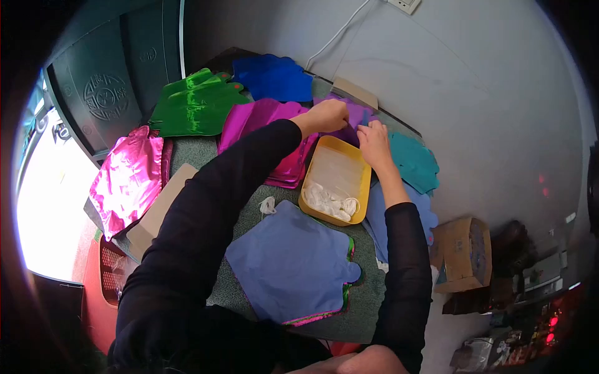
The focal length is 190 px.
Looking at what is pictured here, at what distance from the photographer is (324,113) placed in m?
0.350

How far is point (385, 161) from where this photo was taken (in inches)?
14.16

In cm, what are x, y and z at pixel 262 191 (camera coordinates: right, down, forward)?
(-9.9, 0.4, 38.9)

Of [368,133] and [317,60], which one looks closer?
[368,133]

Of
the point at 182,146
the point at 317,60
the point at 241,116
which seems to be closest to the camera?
the point at 182,146

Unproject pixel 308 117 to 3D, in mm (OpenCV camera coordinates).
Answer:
(-3, -133, 337)

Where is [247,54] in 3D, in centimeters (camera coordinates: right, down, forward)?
(-23.8, -51.5, 57.2)

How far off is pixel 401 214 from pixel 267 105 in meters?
0.404

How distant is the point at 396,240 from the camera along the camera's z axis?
0.307 metres

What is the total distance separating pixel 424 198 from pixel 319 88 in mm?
499

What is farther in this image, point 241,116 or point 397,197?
point 241,116

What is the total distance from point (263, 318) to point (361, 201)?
0.310 metres

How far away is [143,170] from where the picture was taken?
11.34 inches

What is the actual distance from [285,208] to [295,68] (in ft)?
1.653

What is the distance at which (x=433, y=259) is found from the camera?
45.71 inches

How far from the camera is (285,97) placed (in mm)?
551

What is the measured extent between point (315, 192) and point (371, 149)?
145mm

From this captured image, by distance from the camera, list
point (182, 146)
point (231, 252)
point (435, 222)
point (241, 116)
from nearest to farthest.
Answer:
1. point (231, 252)
2. point (182, 146)
3. point (241, 116)
4. point (435, 222)

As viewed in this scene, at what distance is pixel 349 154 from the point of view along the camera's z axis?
17.17 inches

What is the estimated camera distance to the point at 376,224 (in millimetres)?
433

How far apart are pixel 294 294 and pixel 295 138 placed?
0.280 m

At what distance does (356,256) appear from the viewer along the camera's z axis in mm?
392

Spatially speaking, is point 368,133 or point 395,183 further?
point 368,133
